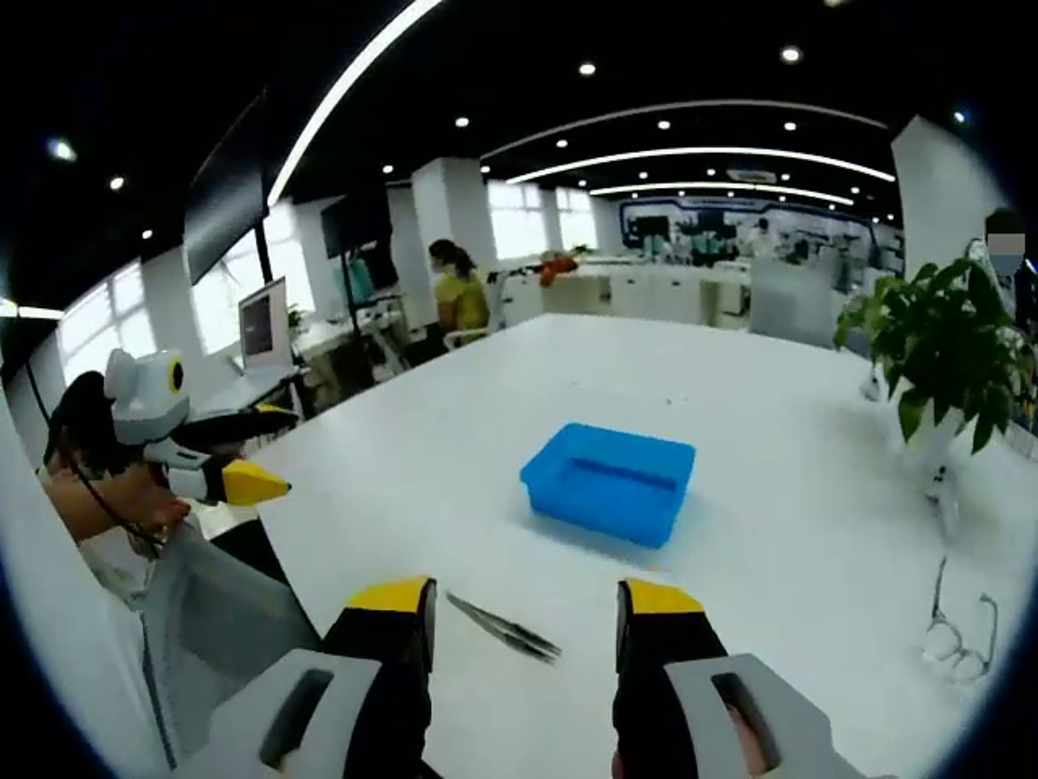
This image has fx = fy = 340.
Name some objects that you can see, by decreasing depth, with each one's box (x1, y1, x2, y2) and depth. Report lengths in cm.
1. black monitor: [634, 216, 670, 240]; 472.7 cm
2. black monitor: [697, 208, 725, 232]; 413.9 cm
3. green potted plant: [287, 305, 305, 338]; 252.3 cm
4. black monitor: [321, 180, 392, 258]; 146.6 cm
5. gray mesh chair: [749, 261, 835, 349]; 118.3 cm
6. laptop: [199, 278, 298, 411]; 71.5 cm
7. blue plastic tray: [521, 422, 696, 549]; 38.4 cm
8. metal tweezers: [446, 592, 561, 664]; 24.0 cm

